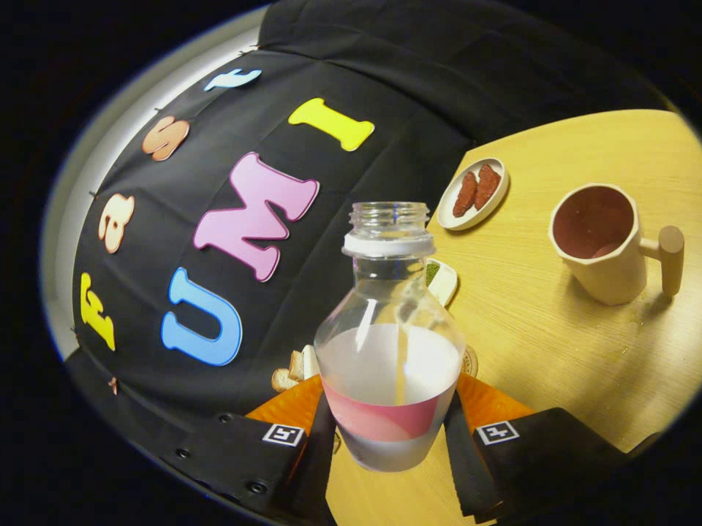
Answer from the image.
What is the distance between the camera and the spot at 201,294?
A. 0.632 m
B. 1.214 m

A

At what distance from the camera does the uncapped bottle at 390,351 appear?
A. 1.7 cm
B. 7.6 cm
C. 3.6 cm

B

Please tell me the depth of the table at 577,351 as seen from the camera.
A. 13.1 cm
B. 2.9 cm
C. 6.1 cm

A

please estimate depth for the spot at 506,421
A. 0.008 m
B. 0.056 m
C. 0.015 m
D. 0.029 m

B

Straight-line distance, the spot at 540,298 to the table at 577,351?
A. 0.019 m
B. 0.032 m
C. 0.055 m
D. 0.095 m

D

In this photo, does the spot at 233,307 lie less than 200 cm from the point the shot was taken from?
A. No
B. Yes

B

